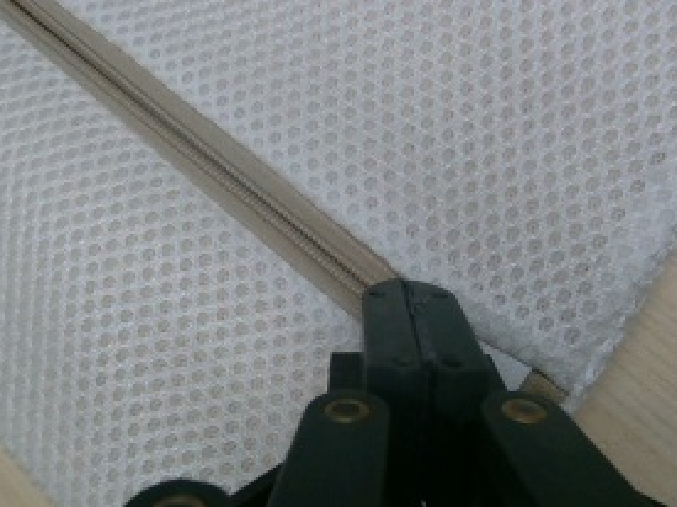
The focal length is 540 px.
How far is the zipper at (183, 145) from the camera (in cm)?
13.3
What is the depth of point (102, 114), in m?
0.135
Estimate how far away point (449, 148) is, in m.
0.117
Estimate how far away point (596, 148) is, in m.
0.111
